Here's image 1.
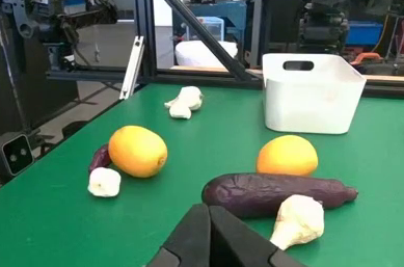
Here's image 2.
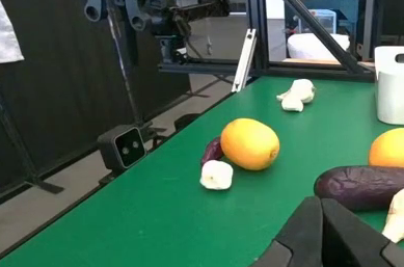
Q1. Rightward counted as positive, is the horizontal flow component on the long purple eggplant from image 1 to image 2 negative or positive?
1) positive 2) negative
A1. 1

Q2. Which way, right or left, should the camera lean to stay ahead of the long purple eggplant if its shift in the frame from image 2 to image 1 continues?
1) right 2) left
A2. 2

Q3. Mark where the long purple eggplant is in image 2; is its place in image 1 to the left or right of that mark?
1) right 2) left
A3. 2

